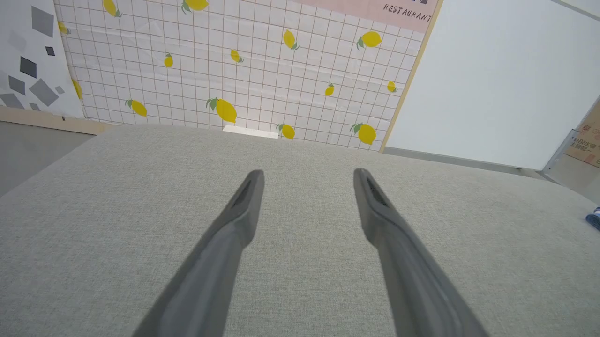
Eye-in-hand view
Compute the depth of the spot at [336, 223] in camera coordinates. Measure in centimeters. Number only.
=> 26.3
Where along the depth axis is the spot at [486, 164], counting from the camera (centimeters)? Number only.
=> 121.6
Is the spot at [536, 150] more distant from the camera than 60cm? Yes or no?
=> yes
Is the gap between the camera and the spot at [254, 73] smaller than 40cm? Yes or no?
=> no
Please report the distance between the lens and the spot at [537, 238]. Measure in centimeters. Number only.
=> 31.3
